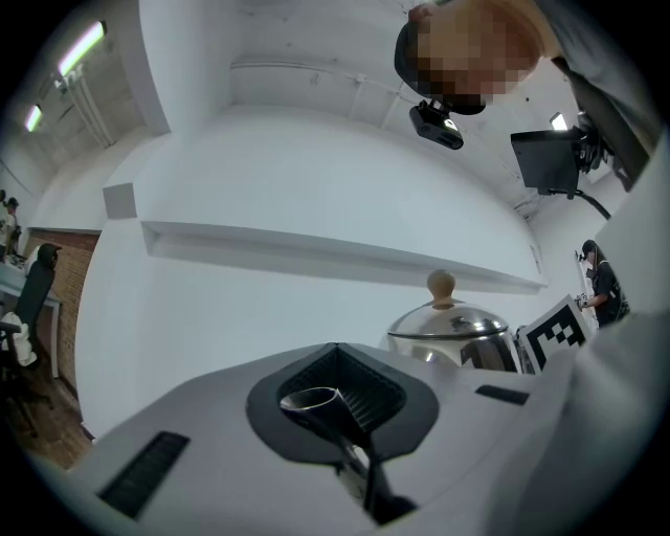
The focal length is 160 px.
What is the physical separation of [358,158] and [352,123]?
0.67 meters

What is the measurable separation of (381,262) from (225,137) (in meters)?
1.41

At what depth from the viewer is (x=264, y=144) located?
851 millimetres

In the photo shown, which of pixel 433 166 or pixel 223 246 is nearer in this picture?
pixel 223 246

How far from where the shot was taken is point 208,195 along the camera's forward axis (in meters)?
0.65

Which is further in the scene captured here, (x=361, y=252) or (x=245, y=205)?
(x=361, y=252)

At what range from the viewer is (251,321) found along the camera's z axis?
0.68 metres

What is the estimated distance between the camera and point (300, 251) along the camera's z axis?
835mm

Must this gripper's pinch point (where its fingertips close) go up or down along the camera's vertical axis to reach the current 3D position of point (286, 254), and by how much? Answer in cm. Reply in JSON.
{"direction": "up", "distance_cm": 12.5}

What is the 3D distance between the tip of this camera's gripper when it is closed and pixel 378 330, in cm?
78.3

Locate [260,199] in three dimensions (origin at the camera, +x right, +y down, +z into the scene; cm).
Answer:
(-38.0, -34.6, 71.2)

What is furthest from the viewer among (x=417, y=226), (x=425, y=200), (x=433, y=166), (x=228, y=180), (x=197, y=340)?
(x=433, y=166)

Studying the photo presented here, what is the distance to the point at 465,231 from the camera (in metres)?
1.08

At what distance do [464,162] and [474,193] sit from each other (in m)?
0.58

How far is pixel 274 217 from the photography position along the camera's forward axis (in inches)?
27.55

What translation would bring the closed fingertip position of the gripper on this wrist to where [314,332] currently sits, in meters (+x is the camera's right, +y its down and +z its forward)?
(-0.112, 0.257, 0.621)

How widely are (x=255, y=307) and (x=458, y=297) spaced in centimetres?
134.4

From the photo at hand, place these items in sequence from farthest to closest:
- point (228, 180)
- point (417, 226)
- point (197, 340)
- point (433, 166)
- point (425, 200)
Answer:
point (433, 166) > point (425, 200) > point (417, 226) > point (228, 180) > point (197, 340)

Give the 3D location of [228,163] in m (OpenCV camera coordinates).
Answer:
(-0.643, -0.628, 0.739)

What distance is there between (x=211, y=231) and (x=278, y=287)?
0.45m

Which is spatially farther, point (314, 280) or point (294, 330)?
point (314, 280)

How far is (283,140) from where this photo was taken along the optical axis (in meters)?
0.90

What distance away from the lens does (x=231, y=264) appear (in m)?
0.73

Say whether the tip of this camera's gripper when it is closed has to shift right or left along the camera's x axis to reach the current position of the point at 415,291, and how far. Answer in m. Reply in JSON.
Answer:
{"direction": "right", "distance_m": 0.491}

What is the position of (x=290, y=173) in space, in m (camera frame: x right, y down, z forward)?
(-0.262, -0.549, 0.812)

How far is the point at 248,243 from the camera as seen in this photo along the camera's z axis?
774mm

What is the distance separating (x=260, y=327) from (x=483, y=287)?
1771mm
